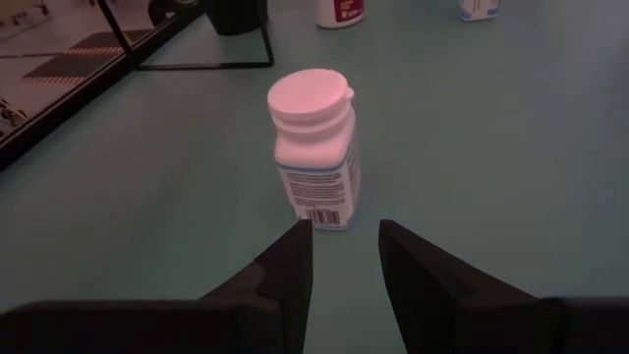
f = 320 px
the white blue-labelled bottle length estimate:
4 inches
